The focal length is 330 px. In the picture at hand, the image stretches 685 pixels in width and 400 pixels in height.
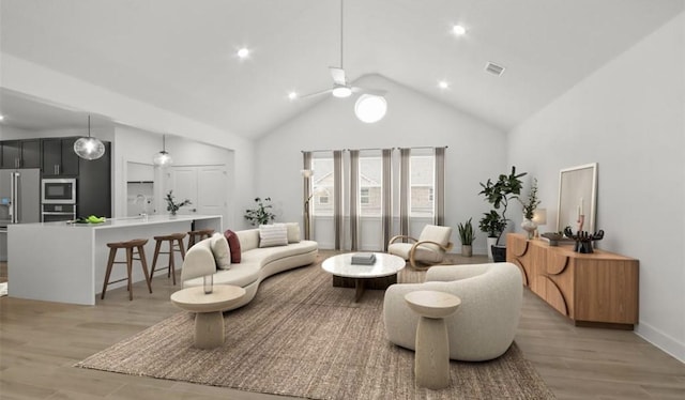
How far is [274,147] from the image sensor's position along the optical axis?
8.24 meters

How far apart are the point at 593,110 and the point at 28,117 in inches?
355

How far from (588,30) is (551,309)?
2967 mm

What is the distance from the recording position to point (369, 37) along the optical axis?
5805 millimetres

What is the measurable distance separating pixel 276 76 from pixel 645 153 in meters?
5.30

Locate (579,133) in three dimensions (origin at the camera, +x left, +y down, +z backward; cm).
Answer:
(-295, -83, -409)

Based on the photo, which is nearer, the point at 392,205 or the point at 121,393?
the point at 121,393

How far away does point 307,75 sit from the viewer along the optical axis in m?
6.41

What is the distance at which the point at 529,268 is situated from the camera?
4422 mm

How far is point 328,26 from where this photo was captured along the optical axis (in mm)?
5207

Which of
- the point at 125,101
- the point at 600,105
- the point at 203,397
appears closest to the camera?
the point at 203,397

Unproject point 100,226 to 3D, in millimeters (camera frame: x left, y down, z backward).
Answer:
(3014, 326, -4082)

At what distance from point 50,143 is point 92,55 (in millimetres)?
3778

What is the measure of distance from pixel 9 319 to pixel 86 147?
222 cm

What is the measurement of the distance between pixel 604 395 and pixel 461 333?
894mm

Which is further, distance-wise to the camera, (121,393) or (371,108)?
(371,108)

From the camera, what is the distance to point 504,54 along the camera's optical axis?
4234 mm

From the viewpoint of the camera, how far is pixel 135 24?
142 inches

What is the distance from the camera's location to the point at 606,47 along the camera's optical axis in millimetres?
3301

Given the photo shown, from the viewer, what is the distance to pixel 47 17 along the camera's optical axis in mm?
3156

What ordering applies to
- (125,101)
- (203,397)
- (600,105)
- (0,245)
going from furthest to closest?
(0,245), (125,101), (600,105), (203,397)

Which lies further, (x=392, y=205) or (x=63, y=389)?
(x=392, y=205)

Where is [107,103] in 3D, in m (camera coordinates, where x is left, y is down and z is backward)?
(3.16, -1.30, -4.42)
